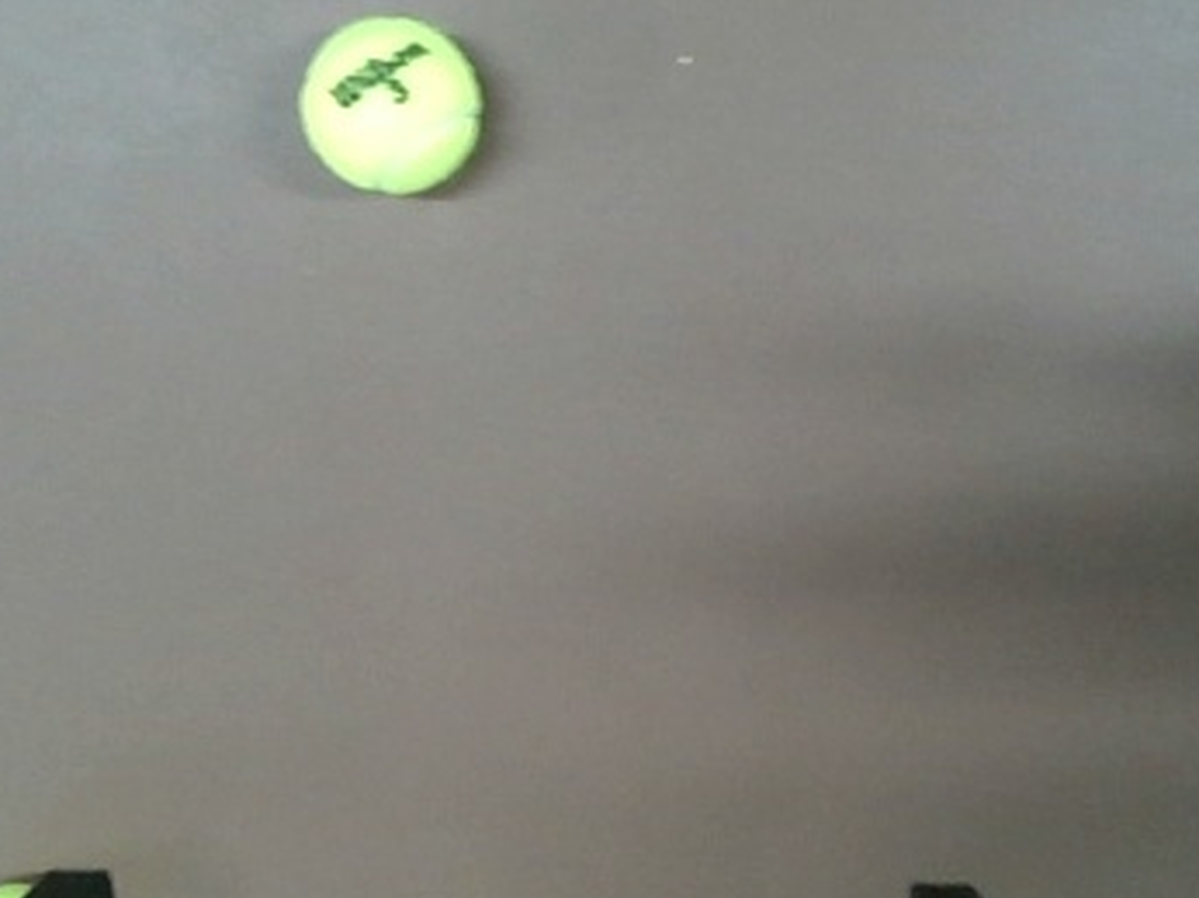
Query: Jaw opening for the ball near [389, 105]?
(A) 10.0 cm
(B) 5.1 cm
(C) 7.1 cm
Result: (C)
